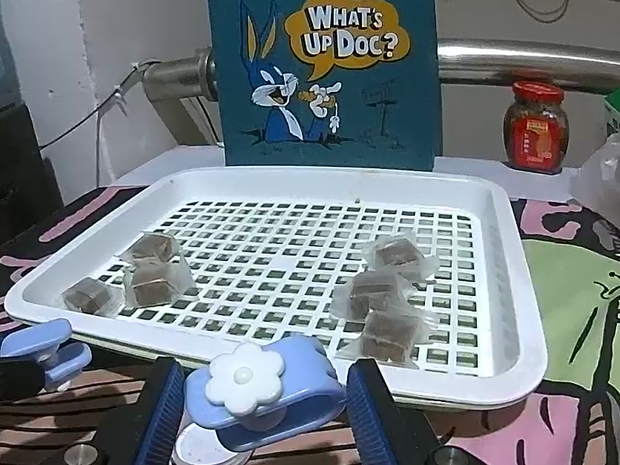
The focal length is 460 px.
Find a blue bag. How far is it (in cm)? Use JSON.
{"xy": [322, 19], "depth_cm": 46.0}
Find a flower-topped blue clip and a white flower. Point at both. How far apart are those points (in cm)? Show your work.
Flower-topped blue clip: pixel (277, 391), depth ≈ 11.1 cm
White flower: pixel (244, 377), depth ≈ 11.6 cm
Difference across the image ≈ 0.9 cm
Depth difference = 11.6 − 11.1 = 0.5 cm
Distance = √(difference across the image² + depth difference²) = √(0.9² + 0.5²) = 1.0 cm
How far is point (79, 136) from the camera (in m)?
0.605
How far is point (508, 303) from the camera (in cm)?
21.4
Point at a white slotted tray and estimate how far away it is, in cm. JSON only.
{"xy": [268, 237], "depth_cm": 35.7}
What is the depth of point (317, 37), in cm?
47.0
